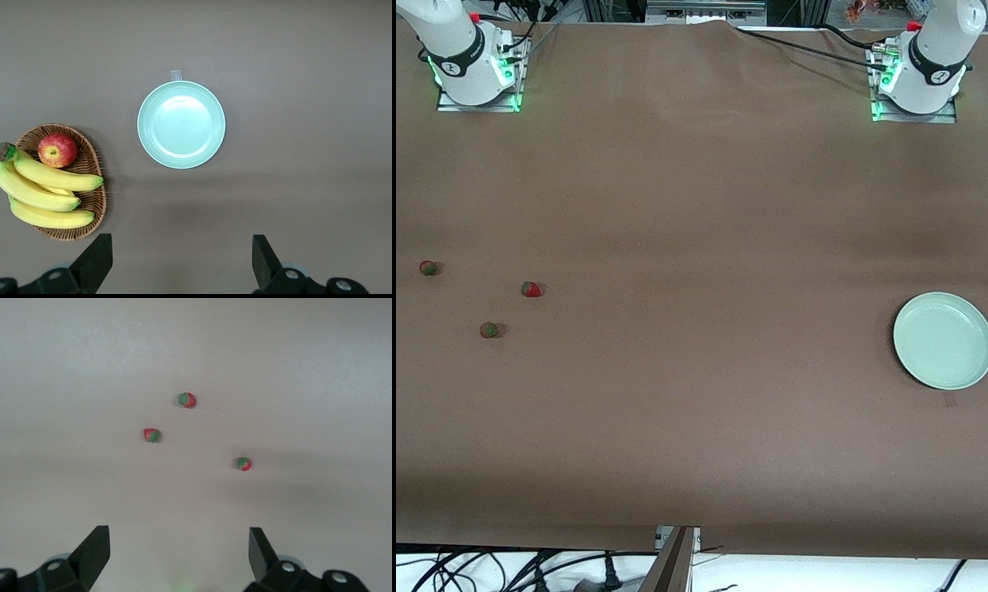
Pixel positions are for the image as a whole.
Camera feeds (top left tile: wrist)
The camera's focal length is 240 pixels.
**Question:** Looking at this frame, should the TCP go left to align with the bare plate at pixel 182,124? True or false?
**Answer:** True

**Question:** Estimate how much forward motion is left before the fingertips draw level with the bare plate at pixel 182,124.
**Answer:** 15.6 in

